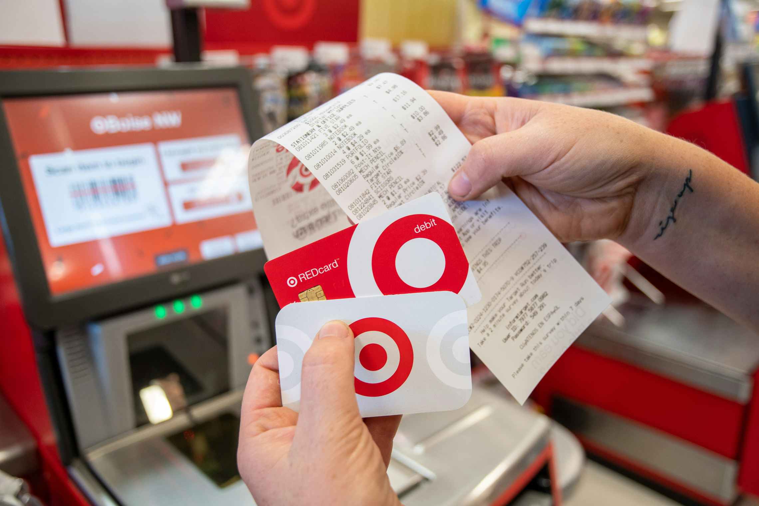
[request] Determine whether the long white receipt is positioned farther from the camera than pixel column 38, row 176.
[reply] No
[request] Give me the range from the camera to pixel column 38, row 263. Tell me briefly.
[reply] Looks like 37.9 cm.
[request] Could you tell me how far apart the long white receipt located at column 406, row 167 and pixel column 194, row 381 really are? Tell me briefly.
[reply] Close to 22.1 cm.
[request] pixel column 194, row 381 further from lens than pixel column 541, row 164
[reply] Yes
